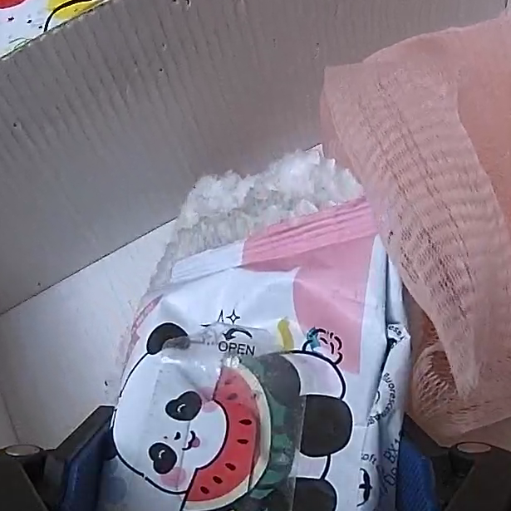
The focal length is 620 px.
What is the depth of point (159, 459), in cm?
11.8
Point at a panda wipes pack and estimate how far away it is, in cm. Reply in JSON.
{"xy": [250, 476], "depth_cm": 11.4}
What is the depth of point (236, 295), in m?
0.136
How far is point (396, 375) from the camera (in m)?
0.119
